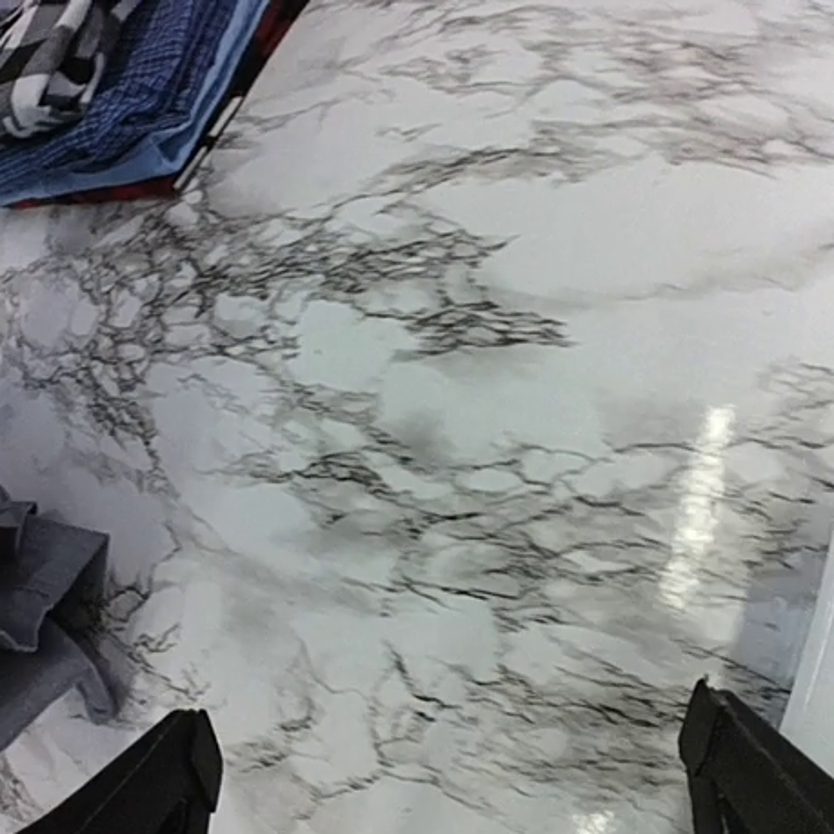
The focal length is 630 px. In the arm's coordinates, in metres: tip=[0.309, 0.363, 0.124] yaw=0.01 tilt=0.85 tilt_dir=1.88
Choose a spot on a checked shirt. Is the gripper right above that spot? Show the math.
Checked shirt: pixel (29, 73)
Spot straight below the gripper: (555, 692)
Gap right in the image: about -0.251 m
Gap up in the image: about 0.309 m
Image right, in the arm's axes = (cos(yaw), sin(yaw)) = (cos(0.01), sin(0.01)) = (1.000, 0.010)
Image up, in the arm's axes = (-sin(yaw), cos(yaw)) = (-0.010, 1.000)
Move = gap right * image right + gap up * image up = -0.251 * (1.000, 0.010) + 0.309 * (-0.010, 1.000) = (-0.254, 0.306) m
New position = tip + move = (0.309, 0.363) + (-0.254, 0.306) = (0.055, 0.669) m
Length of the move = sqrt((-0.254)^2 + 0.306^2) = 0.398 m
Lined up (within 0.02 m)? 0.398 >= 0.02, so no
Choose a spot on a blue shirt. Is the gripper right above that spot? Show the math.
Blue shirt: pixel (148, 119)
Spot straight below the gripper: (555, 692)
Gap right in the image: about -0.203 m
Gap up in the image: about 0.299 m
Image right, in the arm's axes = (cos(yaw), sin(yaw)) = (cos(0.01), sin(0.01)) = (1.000, 0.010)
Image up, in the arm's axes = (-sin(yaw), cos(yaw)) = (-0.010, 1.000)
Move = gap right * image right + gap up * image up = -0.203 * (1.000, 0.010) + 0.299 * (-0.010, 1.000) = (-0.206, 0.297) m
New position = tip + move = (0.309, 0.363) + (-0.206, 0.297) = (0.103, 0.660) m
Length of the move = sqrt((-0.206)^2 + 0.297^2) = 0.361 m
Lined up (within 0.02 m)? 0.361 >= 0.02, so no
